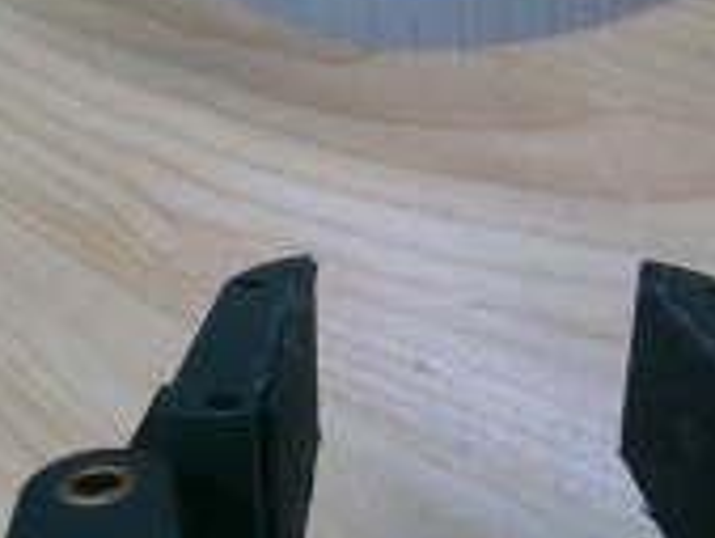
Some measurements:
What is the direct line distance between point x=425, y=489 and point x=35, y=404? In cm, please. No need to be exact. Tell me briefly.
The segment joining point x=425, y=489 and point x=35, y=404 has a length of 7 cm.
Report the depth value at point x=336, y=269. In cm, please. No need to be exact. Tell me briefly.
Point x=336, y=269 sits 17 cm from the camera.
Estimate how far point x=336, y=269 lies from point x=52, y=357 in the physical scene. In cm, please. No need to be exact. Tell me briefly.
Measured in 3D, the distance from point x=52, y=357 to point x=336, y=269 is 6 cm.
